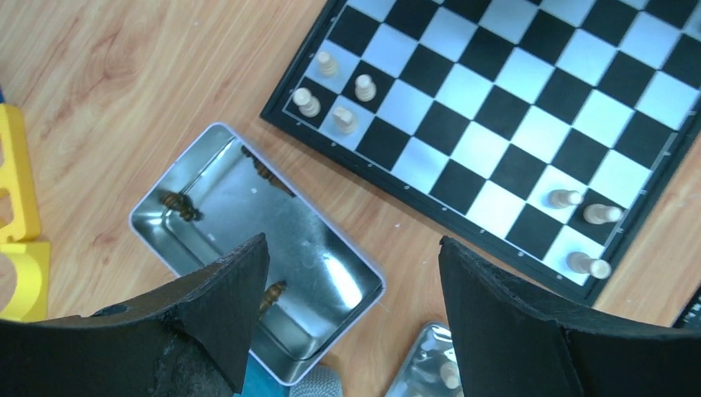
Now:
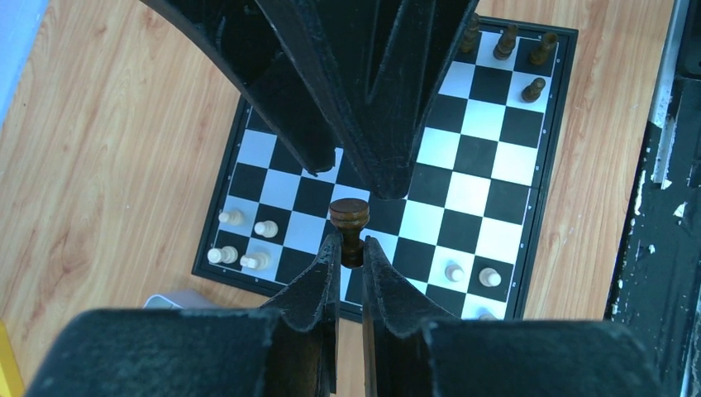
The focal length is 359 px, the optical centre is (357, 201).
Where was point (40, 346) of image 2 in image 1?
[61, 151]
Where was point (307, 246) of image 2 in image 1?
[403, 124]
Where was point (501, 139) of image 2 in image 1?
[662, 68]
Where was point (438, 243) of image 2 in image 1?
[551, 162]
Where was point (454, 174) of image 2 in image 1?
[594, 92]
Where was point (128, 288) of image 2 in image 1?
[175, 115]
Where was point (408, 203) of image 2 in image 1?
[533, 108]
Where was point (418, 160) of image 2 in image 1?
[559, 65]
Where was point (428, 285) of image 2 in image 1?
[526, 204]
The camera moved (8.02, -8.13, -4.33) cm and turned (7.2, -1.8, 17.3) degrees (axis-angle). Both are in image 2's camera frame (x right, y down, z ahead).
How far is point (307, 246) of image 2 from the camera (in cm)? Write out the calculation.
Same point in image 1: (403, 124)
Lens distortion: small
With the camera's turn undone = (403, 124) rotated by (-7.2, 1.8, -17.3) degrees = (395, 158)
Parallax in x = 395 - 307 = 88 px
Pixels from centre = 395 - 357 = 38 px
Depth = (focal length * move right - pixels from centre * move ahead) / parallax = (359 * 8.02 - 38 * (-4.33)) / 88 = (2879.18 - (-164.54)) / 88 = 3043.72 / 88 = 34.6 cm
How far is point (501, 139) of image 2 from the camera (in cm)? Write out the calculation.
Same point in image 1: (662, 68)
Lens distortion: small
With the camera's turn undone = (662, 68) rotated by (-7.2, 1.8, -17.3) degrees = (619, 32)
Parallax in x = 619 - 501 = 118 px
Pixels from centre = 619 - 357 = 262 px
Depth = (focal length * move right - pixels from centre * move ahead) / parallax = (359 * 8.02 - 262 * (-4.33)) / 118 = (2879.18 - (-1134.46)) / 118 = 4013.64 / 118 = 34.0 cm
